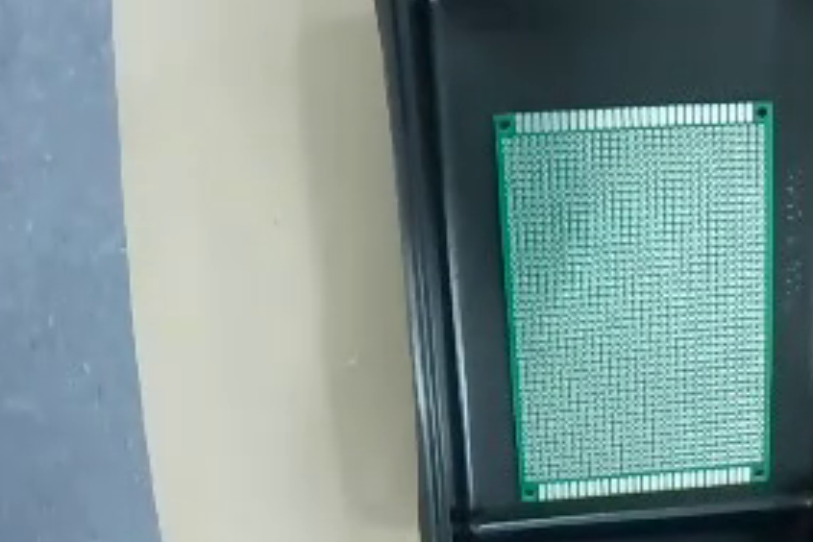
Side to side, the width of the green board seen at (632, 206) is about 3.1 in.
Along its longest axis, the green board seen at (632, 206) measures 4.7 in.
